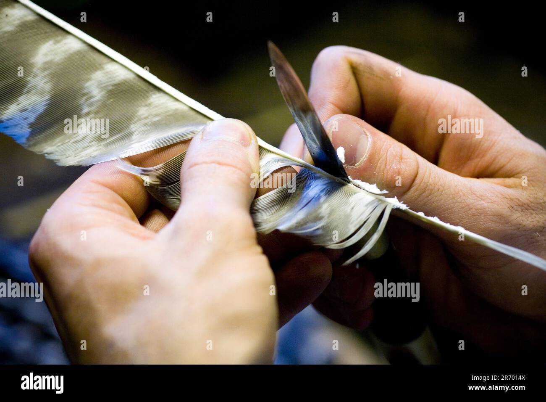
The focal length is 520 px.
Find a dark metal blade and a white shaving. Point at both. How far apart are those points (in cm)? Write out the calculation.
Dark metal blade: pixel (305, 116), depth ~ 14.5 cm
White shaving: pixel (368, 186), depth ~ 16.0 cm
Gap in the image plane ~ 2.8 cm
Depth gap = 16.0 - 14.5 = 1.5 cm
Straight-line distance = sqrt(gap in the image plane**2 + depth gap**2) = sqrt(2.8**2 + 1.5**2) = 3.2 cm
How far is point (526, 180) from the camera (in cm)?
18.7
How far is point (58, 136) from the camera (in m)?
0.162
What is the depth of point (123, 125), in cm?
16.3
